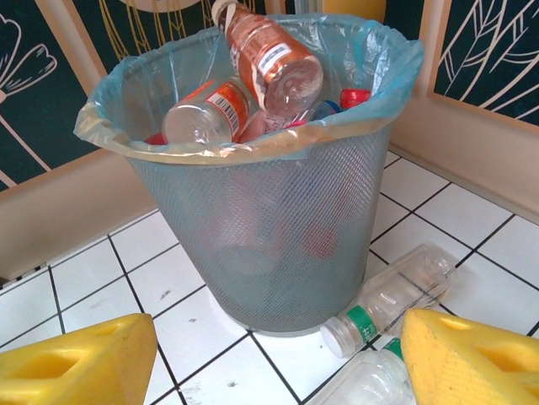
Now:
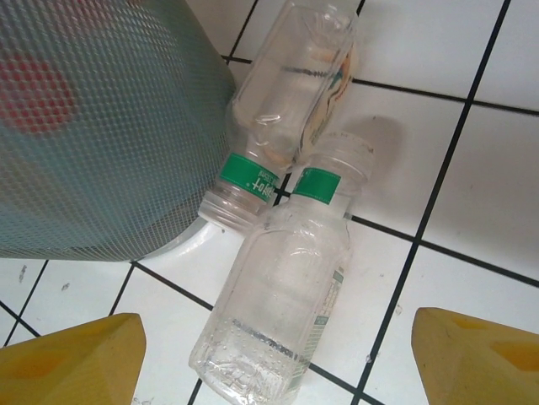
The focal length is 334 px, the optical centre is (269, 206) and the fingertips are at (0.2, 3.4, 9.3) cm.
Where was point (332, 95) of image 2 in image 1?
[426, 306]
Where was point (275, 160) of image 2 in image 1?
[379, 323]
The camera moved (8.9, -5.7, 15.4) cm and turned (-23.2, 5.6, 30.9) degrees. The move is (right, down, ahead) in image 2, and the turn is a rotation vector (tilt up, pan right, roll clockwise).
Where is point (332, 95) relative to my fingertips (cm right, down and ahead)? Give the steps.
Match in image 1: (426, 306)
Lens distortion: small
With the camera's turn undone = (426, 306) rotated by (23.2, -5.6, -30.9) degrees = (383, 90)
Shift in x = 383 - 332 = 51 px
Pixels from centre = 383 - 269 = 114 px
Depth = (focal length · move right - pixels from centre · move ahead) / shift = (334 · 8.9 - 114 · 15.4) / 51 = (2972.6 - 1755.6) / 51 = 1217 / 51 = 23.9 cm
Right of the camera = (x - centre x) · depth / focal length = (332 - 269) · 23.9 / 334 = 4.5 cm
Down from the camera = (y - centre y) · depth / focal length = (95 - 206) · 23.9 / 334 = -7.9 cm
From the fingertips = (right, down, depth) - fingertips = (4.5, -7.9, 23.9) - (0.2, 3.4, 9.3) = (4.3, -11.3, 14.6) cm
Is that point where the fingertips would close? no
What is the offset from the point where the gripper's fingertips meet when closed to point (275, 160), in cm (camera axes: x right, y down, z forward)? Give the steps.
Match in image 1: (379, 323)
Lens distortion: small
With the camera's turn undone = (379, 323) rotated by (23.2, -5.6, -30.9) degrees = (350, 128)
Shift in x = 350 - 275 = 75 px
Pixels from centre = 350 - 269 = 81 px
Depth = (focal length · move right - pixels from centre · move ahead) / shift = (334 · 8.9 - 81 · 15.4) / 75 = (2972.6 - 1247.4) / 75 = 1725.2 / 75 = 23.0 cm
Right of the camera = (x - centre x) · depth / focal length = (275 - 269) · 23.0 / 334 = 0.4 cm
Down from the camera = (y - centre y) · depth / focal length = (160 - 206) · 23.0 / 334 = -3.2 cm
From the fingertips = (right, down, depth) - fingertips = (0.4, -3.2, 23.0) - (0.2, 3.4, 9.3) = (0.2, -6.6, 13.7) cm
Is that point where the fingertips would close? no
